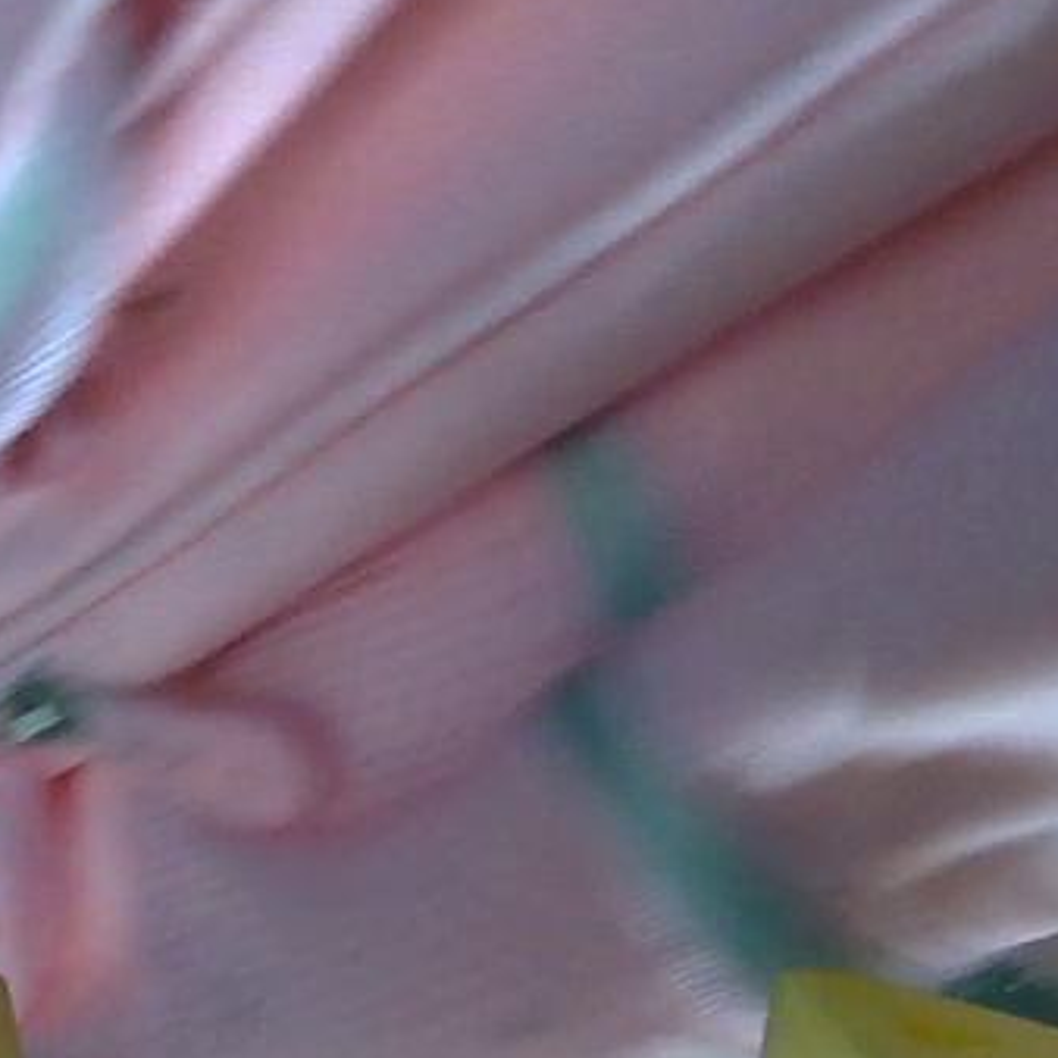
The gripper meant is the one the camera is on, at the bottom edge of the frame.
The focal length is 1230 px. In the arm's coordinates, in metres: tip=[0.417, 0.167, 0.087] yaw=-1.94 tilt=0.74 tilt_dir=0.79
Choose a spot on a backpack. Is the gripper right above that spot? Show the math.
Backpack: at (383, 455)
Where the gripper would land: (574, 911)
Offset right in the picture ≈ -0.027 m
Offset up in the picture ≈ 0.040 m
Picture right, in the arm's axes = (cos(yaw), sin(yaw)) = (cos(-1.94), sin(-1.94)) = (-0.361, -0.933)
Picture up, in the arm's axes = (-sin(yaw), cos(yaw)) = (0.933, -0.361)
Move = offset right × picture right + offset up × picture up = -0.027 × (-0.361, -0.933) + 0.040 × (0.933, -0.361) = (0.047, 0.011) m
Target = tip + move = (0.417, 0.167) + (0.047, 0.011) = (0.464, 0.178) m
Distance to move = √(0.047² + 0.011²) = 0.048 m
Lined up (within 0.02 m)? 0.048 ≥ 0.02, so no
